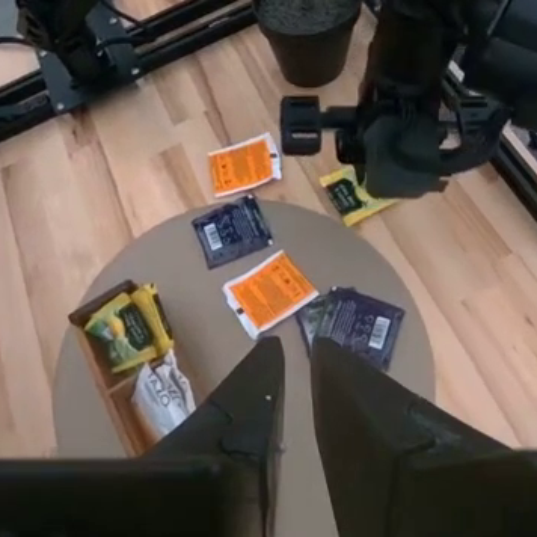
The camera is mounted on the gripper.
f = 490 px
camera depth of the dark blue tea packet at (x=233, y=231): 53.5 centimetres
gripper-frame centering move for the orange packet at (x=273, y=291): 0.9 centimetres right, then 13.7 centimetres down
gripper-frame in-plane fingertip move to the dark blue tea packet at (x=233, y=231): 3.4 centimetres left, then 8.8 centimetres down
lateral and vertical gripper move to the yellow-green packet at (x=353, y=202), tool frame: 9.6 centimetres right, then 5.7 centimetres down
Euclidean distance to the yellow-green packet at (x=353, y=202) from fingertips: 43.9 centimetres
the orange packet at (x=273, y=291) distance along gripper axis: 36.7 centimetres
